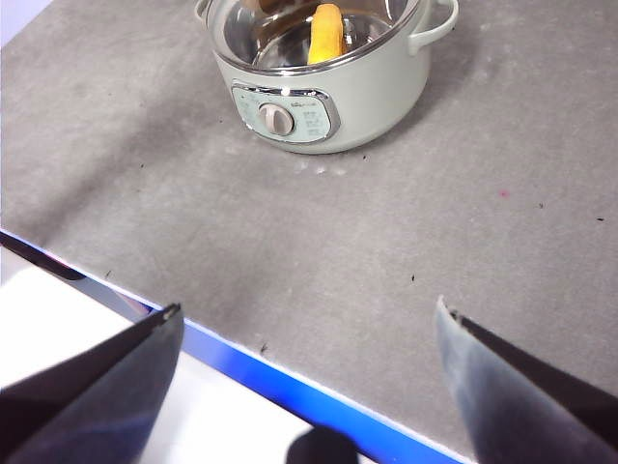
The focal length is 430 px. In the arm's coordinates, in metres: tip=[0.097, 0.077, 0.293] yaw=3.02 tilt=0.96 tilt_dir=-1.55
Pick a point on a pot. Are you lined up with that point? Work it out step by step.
Pot: at (331, 105)
Going straight down, the gripper lands at: (381, 453)
Offset right in the picture ≈ -0.022 m
Offset up in the picture ≈ 0.301 m
Picture right, in the arm's axes = (cos(yaw), sin(yaw)) = (cos(3.02), sin(3.02)) = (-0.993, 0.121)
Picture up, in the arm's axes = (-sin(yaw), cos(yaw)) = (-0.121, -0.993)
Move = offset right × picture right + offset up × picture up = -0.022 × (-0.993, 0.121) + 0.301 × (-0.121, -0.993) = (-0.015, -0.302) m
Goal = tip + move = (0.097, 0.077) + (-0.015, -0.302) = (0.082, -0.225) m
Distance to move = √((-0.015)² + (-0.302)²) = 0.302 m
Lined up (within 0.02 m)? 0.302 ≥ 0.02, so no
